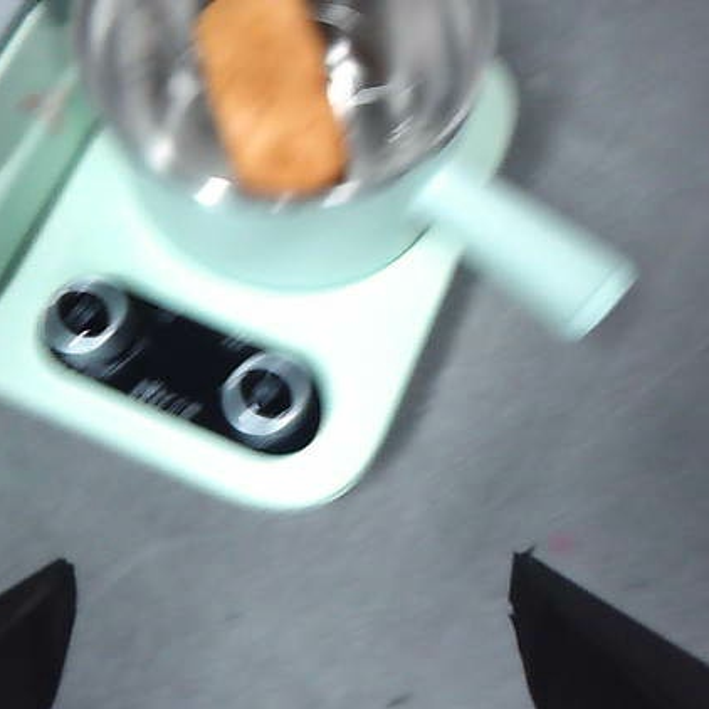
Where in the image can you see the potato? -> (x=271, y=89)
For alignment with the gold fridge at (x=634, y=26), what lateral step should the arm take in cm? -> No gold fridge in view, so I can't say.
